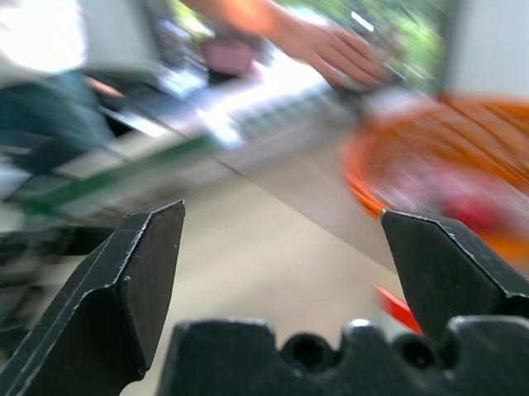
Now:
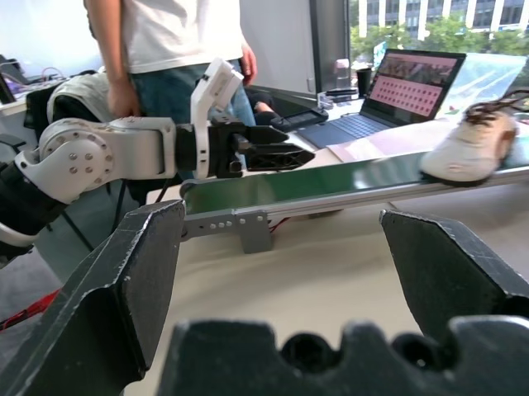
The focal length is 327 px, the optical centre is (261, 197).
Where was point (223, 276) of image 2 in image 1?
hidden
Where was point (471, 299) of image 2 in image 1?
on the gripper
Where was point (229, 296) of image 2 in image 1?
hidden
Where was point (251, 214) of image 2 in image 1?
[97, 213]
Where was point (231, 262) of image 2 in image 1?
hidden
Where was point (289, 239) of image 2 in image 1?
hidden
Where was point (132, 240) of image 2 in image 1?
on the gripper
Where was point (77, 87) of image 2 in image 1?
out of view
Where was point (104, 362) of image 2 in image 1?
on the gripper
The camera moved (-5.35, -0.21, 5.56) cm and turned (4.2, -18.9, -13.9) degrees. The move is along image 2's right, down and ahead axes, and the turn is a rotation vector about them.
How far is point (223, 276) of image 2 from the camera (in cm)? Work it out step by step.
Same point in image 1: hidden, so can't triangulate
Depth by eye ≈ 37.7 cm
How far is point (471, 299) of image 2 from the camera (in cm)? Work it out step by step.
Same point in image 1: it moves with the camera, so can't triangulate
Depth by eye ≈ 6.5 cm
